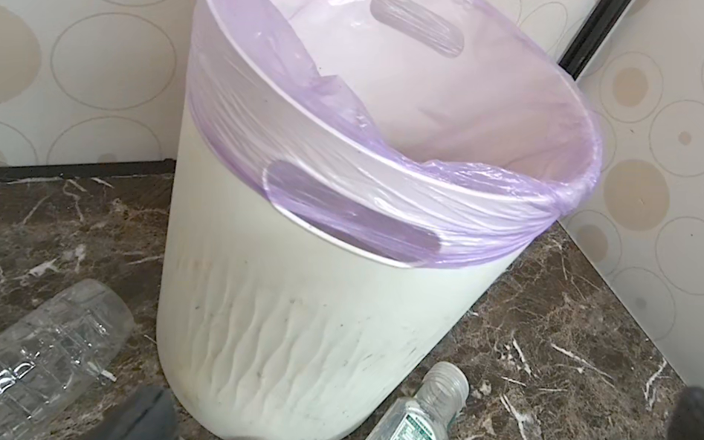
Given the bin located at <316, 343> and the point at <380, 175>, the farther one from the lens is the bin located at <316, 343>.
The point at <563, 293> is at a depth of 66.7 centimeters.
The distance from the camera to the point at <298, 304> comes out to 28.7 centimeters.
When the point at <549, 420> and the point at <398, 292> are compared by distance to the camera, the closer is the point at <398, 292>.
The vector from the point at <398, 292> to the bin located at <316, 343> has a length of 6.6 centimeters.
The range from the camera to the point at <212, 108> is 24.9 centimeters.
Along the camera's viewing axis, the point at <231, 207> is 26.9 centimeters out.
